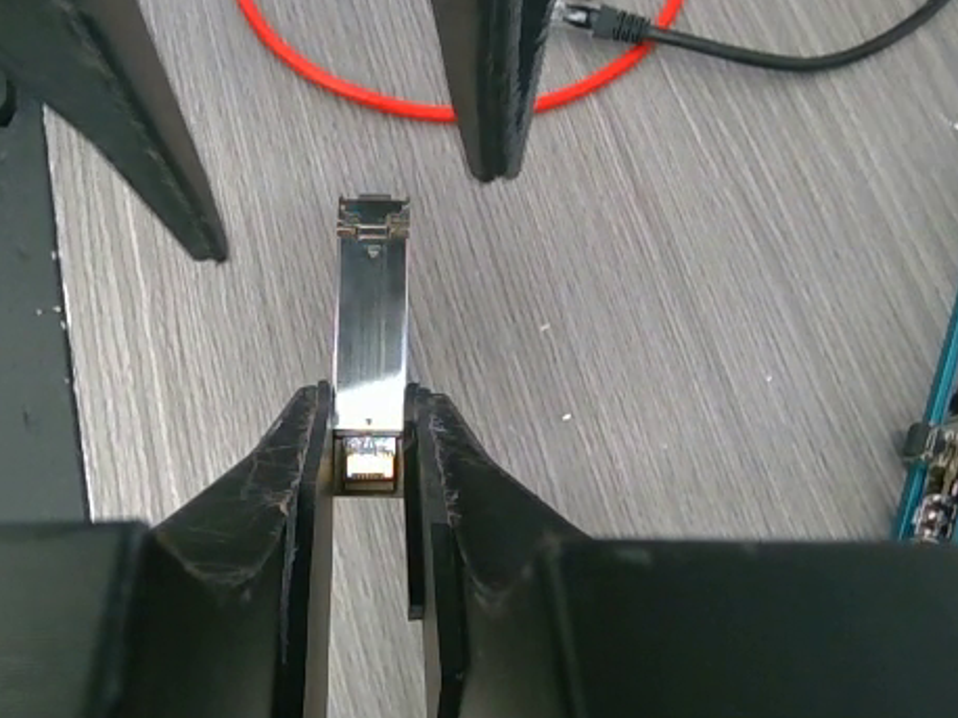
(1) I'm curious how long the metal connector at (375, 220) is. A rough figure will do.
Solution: approx. 6 centimetres
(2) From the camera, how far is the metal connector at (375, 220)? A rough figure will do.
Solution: approx. 16 centimetres
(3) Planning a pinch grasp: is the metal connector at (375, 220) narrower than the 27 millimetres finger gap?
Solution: yes
